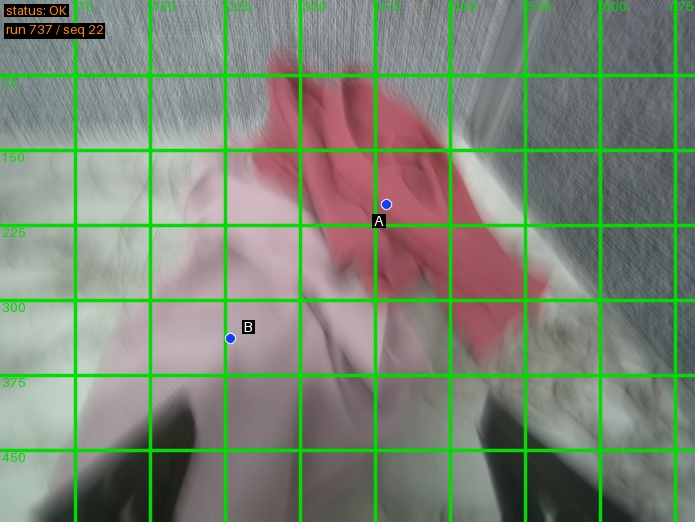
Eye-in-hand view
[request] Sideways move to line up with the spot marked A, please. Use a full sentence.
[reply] The sideways correction needed to align the end effector with the spot marked A is 0.029 meters to the right.
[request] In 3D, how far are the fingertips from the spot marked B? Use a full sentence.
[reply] The distance separating the spot marked B from the fingertips is 0.074 meters.
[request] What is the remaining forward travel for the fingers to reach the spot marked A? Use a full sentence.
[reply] The fingertips would come level with the spot marked A after a forward move of 0.104 meters.
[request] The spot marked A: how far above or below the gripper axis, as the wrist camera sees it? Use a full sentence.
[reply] According to the wrist camera, the spot marked A sits relative to the claw's center line at 0.033 meters up.
